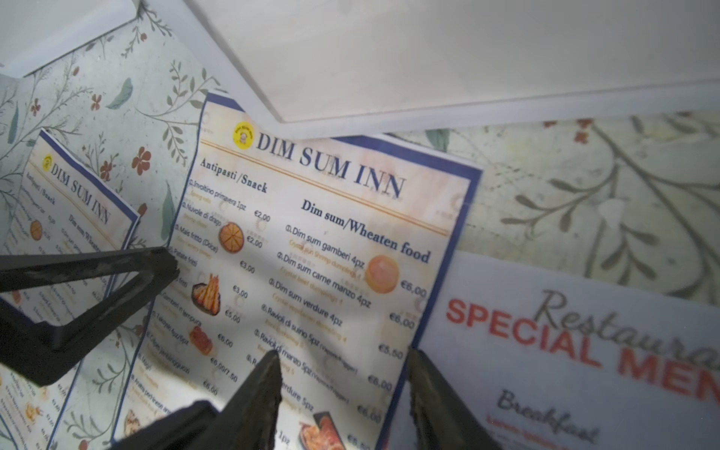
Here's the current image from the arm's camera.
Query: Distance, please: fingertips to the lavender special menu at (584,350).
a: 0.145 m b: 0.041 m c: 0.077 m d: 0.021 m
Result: c
